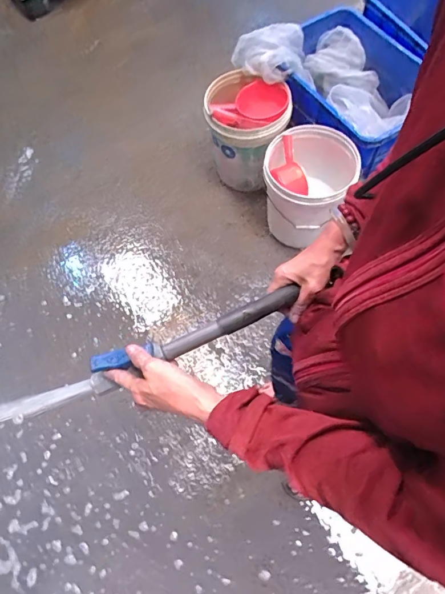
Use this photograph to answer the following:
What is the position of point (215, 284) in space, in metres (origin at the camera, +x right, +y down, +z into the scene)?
(-0.028, -0.048, 1.613)

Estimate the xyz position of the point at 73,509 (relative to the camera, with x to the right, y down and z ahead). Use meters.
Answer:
(-0.466, 0.667, 1.296)

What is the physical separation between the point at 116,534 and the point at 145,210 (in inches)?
48.78

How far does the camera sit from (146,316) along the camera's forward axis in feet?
5.102

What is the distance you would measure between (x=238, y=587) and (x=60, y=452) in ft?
2.251

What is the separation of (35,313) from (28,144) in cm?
101.4

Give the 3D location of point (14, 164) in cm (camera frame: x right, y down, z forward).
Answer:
(-100.6, -63.9, 199.8)

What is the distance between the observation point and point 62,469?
4.415 ft

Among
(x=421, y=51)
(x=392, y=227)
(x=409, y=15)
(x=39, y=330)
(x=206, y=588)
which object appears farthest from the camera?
(x=409, y=15)

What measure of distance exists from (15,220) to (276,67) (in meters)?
1.268

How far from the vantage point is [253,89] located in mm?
1618

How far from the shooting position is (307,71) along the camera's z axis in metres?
1.631

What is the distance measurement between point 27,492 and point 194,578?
59.2 cm

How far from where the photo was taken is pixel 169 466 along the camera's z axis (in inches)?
52.60

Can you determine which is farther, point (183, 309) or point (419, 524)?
point (183, 309)

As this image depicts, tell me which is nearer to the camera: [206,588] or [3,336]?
[206,588]

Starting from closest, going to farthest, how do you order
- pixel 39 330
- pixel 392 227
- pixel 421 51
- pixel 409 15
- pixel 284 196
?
1. pixel 392 227
2. pixel 284 196
3. pixel 39 330
4. pixel 421 51
5. pixel 409 15

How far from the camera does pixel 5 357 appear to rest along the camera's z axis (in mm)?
1514

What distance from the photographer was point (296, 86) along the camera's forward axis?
62.73 inches

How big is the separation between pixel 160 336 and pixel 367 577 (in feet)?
3.186

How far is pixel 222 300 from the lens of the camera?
1572 mm

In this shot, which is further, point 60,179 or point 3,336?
point 60,179

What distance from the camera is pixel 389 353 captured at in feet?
0.894
